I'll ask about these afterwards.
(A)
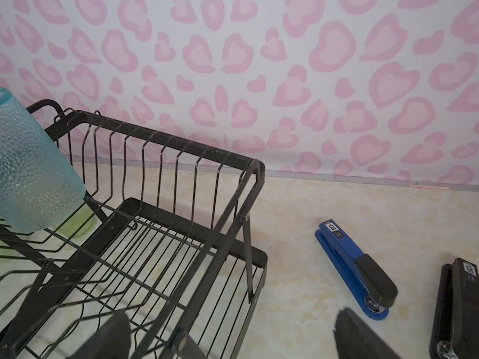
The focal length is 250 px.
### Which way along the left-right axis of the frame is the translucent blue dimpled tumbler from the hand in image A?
left

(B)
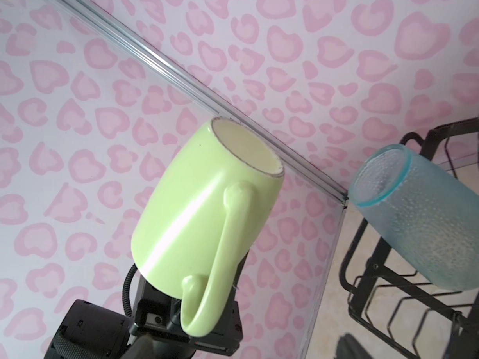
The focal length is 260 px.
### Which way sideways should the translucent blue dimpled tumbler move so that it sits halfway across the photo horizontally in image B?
left

